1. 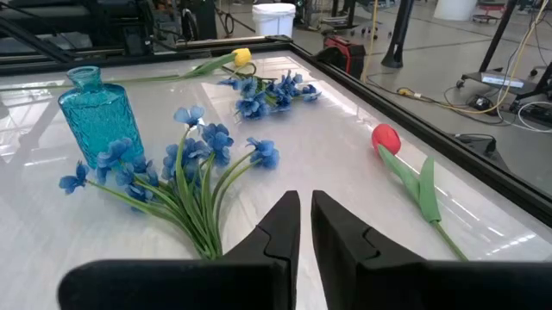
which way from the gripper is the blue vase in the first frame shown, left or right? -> Left
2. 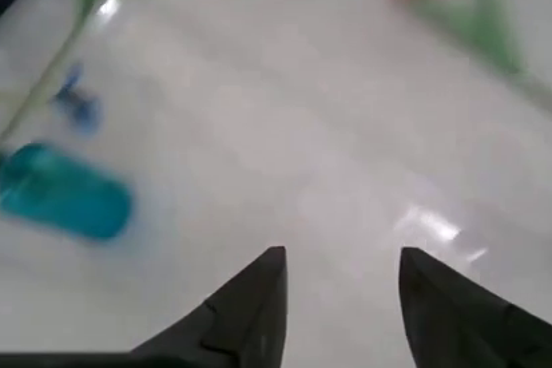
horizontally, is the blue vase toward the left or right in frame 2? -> Left
